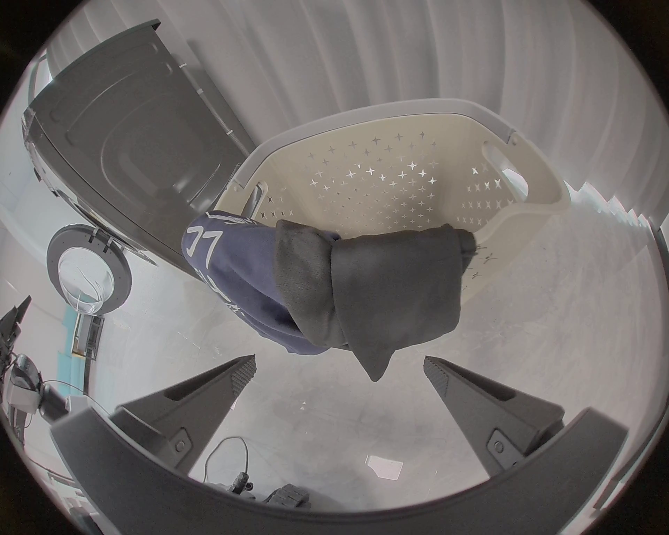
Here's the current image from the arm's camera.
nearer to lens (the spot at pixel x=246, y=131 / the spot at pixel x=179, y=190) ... the spot at pixel x=179, y=190
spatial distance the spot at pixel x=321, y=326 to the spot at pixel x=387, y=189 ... 31.8 cm
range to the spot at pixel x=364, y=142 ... 27.4 cm
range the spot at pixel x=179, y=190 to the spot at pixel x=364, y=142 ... 42.1 cm
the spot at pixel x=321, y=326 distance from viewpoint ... 17.3 cm
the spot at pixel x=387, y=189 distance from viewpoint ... 35.9 cm
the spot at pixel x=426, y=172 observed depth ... 30.4 cm
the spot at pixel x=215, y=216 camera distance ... 17.2 cm
